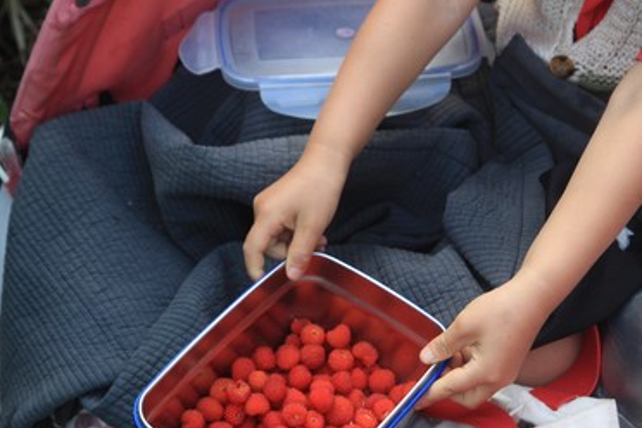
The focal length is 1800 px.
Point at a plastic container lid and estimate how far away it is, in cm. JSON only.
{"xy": [308, 47], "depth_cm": 135.7}
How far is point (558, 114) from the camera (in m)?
1.29
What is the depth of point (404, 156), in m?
1.28
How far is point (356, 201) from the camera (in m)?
1.30
